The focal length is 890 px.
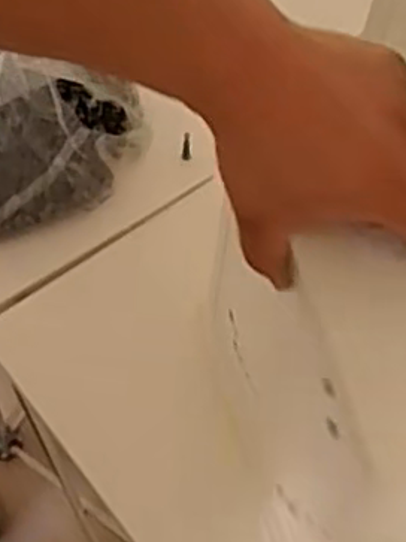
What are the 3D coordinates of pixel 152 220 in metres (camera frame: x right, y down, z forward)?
(-0.049, -0.050, 0.866)

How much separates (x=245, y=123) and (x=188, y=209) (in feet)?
1.50

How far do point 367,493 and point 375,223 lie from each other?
0.24 meters

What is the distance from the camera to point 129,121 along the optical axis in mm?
872

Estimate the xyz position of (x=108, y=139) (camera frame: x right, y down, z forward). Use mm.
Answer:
(-85, -119, 792)

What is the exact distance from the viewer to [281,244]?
46.4cm

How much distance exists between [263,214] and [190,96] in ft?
0.23

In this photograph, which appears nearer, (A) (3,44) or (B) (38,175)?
(A) (3,44)

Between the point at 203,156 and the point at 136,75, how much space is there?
436 mm

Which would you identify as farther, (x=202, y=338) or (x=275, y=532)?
(x=202, y=338)

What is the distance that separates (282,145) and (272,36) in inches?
2.03

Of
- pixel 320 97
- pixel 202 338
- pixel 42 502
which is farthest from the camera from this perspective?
pixel 42 502

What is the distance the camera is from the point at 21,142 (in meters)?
0.80

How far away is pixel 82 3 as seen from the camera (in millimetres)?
424

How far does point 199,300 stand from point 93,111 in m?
0.21

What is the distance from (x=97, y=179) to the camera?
81.6cm

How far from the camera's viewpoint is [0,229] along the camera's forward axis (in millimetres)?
793

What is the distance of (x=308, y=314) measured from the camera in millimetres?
475

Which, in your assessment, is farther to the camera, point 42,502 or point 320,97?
point 42,502

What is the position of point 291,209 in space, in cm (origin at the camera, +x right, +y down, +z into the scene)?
(4.4, -3.1, 44.4)

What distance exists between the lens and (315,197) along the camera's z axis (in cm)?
43.8

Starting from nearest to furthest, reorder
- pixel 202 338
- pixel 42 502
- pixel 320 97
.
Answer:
pixel 320 97
pixel 202 338
pixel 42 502

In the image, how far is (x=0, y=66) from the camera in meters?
0.76
